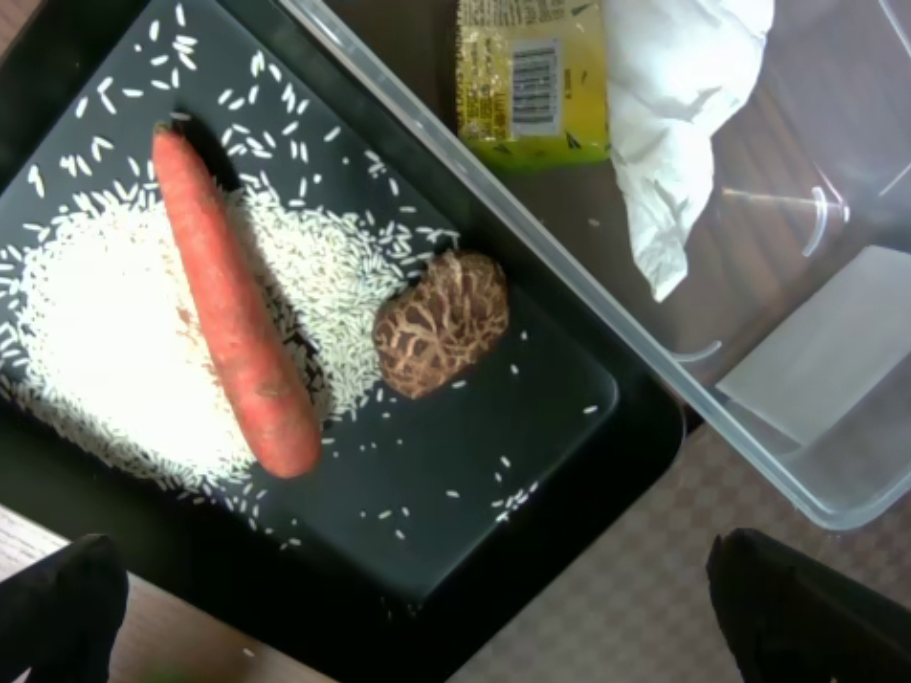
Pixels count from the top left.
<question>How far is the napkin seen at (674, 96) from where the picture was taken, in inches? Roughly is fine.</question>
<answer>The distance from the camera to the napkin seen at (674, 96) is 9in.</answer>
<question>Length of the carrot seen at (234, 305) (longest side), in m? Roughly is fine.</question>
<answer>Taking its longest dimension, the carrot seen at (234, 305) measures about 0.13m.</answer>
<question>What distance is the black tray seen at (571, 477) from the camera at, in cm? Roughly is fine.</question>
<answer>The distance from the camera to the black tray seen at (571, 477) is 30cm.</answer>
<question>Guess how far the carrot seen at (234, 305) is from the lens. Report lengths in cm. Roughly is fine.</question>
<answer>Measured from the camera, the carrot seen at (234, 305) is 22cm away.</answer>
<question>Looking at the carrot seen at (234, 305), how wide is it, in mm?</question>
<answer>The breadth of the carrot seen at (234, 305) is about 24mm.</answer>
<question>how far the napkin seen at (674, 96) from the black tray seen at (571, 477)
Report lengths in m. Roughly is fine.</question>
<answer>Measured point to point, the napkin seen at (674, 96) and the black tray seen at (571, 477) are 0.17m apart.</answer>
